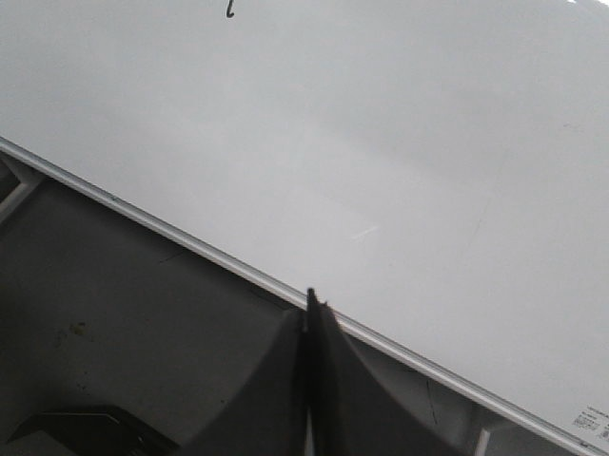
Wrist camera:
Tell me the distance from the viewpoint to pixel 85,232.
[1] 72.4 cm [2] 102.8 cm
2
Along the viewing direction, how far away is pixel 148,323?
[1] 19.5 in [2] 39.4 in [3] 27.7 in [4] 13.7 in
2
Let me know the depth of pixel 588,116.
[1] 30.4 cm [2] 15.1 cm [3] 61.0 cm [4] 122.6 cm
1
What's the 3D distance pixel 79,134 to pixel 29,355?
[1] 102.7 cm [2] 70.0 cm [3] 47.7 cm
2
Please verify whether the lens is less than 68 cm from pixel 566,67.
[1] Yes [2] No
1
